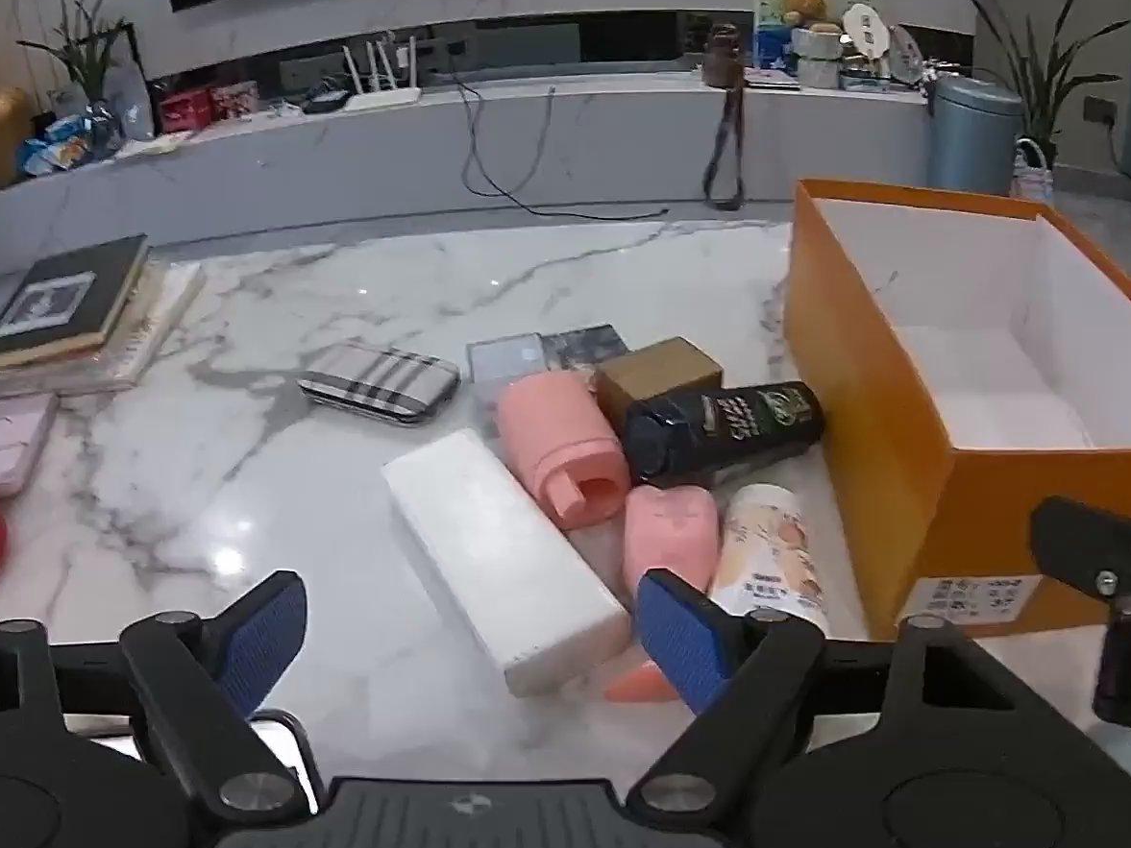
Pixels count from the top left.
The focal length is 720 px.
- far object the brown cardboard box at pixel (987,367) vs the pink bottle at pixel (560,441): the brown cardboard box
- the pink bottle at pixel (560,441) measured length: 9.1 centimeters
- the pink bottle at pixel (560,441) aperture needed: 5.4 centimeters
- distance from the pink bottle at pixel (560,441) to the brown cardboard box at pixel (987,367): 35.2 centimeters
